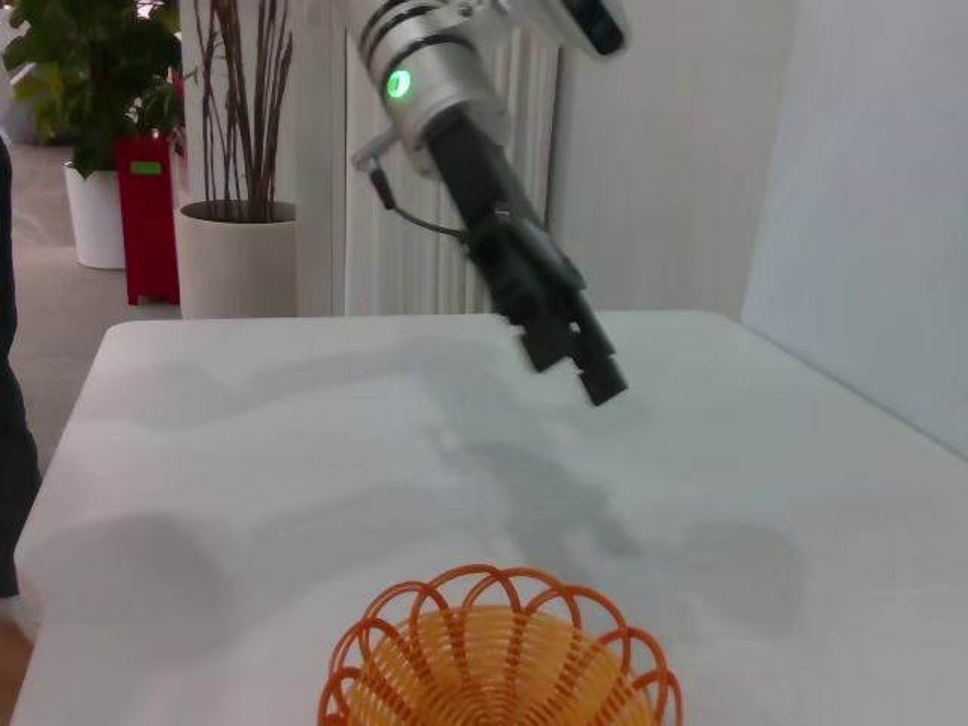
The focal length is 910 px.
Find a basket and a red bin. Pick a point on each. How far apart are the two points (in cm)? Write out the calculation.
Basket: pixel (499, 658), depth: about 37.8 cm
Red bin: pixel (148, 212), depth: about 317.3 cm
Offset across the image: about 135.3 cm
Depth offset = 317.3 - 37.8 = 279.5 cm
Straight-line distance = sqrt(offset across the image^2 + depth offset^2) = sqrt(135.3^2 + 279.5^2) = 310.5 cm
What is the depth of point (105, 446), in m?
0.615
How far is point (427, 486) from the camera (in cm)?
58.4
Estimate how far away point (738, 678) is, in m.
0.423
